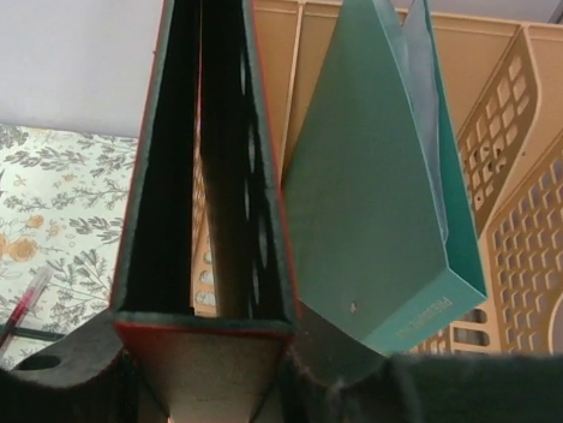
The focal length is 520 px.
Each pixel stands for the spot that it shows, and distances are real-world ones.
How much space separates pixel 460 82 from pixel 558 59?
0.225 feet

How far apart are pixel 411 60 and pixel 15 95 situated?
50.7cm

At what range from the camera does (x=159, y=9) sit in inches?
19.72

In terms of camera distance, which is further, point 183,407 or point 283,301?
point 183,407

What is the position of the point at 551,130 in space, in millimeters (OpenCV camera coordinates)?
(233, -71, 484)

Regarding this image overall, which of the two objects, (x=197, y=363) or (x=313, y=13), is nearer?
(x=197, y=363)

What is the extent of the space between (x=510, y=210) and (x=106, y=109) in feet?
1.563

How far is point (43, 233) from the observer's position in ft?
1.875

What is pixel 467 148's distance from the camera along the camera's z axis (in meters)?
0.472

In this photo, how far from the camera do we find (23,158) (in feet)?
2.053

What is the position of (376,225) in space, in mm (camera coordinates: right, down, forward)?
(54, 8, 314)

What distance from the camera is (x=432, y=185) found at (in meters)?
0.272

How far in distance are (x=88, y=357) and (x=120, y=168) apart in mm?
589

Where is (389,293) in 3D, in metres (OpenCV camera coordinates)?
(0.057, 0.044, 0.290)

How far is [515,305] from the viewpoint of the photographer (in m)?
0.530

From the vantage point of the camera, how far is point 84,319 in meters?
0.524

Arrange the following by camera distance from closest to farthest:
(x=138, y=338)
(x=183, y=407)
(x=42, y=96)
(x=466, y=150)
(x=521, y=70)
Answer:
1. (x=138, y=338)
2. (x=183, y=407)
3. (x=521, y=70)
4. (x=466, y=150)
5. (x=42, y=96)

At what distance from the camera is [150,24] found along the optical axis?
0.517m

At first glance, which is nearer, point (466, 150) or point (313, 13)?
point (313, 13)

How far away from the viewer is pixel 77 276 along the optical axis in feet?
1.798

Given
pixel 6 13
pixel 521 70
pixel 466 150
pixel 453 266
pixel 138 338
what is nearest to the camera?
pixel 138 338

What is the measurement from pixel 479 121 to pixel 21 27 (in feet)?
1.529

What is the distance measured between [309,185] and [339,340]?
0.376m
